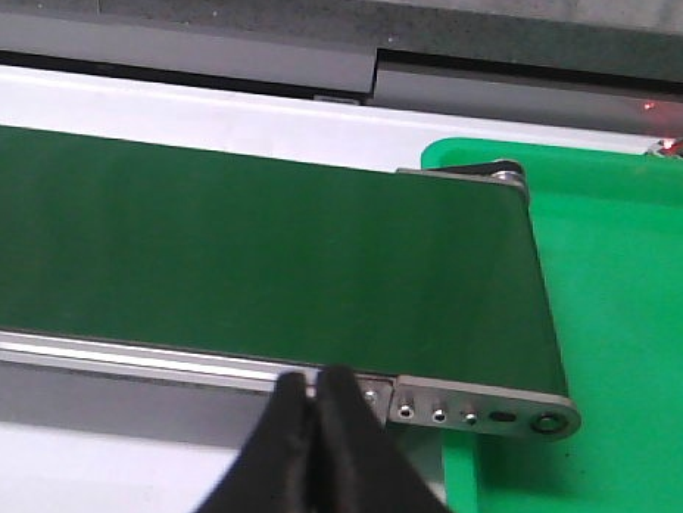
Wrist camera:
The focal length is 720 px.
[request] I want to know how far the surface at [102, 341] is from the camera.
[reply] 31 cm
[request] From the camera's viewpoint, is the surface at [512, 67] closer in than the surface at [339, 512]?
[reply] No
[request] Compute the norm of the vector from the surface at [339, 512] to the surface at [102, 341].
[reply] 25 cm
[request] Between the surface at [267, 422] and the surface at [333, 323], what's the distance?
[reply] 24 cm
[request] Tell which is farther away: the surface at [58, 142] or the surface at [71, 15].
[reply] The surface at [71, 15]
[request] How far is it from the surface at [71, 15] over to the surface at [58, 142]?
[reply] 19 cm
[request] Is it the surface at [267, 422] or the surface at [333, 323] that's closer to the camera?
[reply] The surface at [267, 422]
